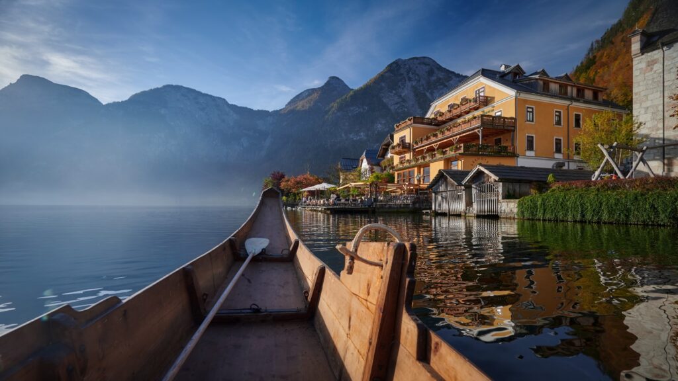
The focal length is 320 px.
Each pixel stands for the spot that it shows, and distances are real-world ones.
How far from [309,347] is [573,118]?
129 ft

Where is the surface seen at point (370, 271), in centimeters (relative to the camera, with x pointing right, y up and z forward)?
(26, -68, 267)

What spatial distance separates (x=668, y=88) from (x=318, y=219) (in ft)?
85.3

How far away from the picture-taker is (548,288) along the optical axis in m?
6.05

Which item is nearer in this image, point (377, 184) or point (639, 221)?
point (639, 221)

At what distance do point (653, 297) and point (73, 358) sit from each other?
7.67 m

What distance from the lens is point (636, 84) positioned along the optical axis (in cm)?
2250

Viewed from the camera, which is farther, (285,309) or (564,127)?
(564,127)

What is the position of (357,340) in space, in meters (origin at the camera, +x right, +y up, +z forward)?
(0.15, -1.22, 2.58)

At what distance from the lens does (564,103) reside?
3253 centimetres

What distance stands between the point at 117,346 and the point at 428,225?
62.8 ft

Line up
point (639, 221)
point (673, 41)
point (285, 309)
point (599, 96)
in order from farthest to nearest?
point (599, 96) > point (673, 41) > point (639, 221) > point (285, 309)

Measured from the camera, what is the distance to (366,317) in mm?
2490

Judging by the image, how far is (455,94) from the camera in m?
38.7

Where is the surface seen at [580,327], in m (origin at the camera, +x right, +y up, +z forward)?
(3.17, -1.80, 4.18)

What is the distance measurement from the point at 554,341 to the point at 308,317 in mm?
3009

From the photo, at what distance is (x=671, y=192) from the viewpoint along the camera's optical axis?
48.7ft

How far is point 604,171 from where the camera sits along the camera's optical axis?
27.1 meters

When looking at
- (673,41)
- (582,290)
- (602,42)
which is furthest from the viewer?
(602,42)

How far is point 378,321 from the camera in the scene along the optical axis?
2195 mm

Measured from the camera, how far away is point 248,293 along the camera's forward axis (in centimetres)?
516

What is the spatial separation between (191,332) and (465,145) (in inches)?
1212

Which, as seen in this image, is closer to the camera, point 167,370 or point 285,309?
point 167,370
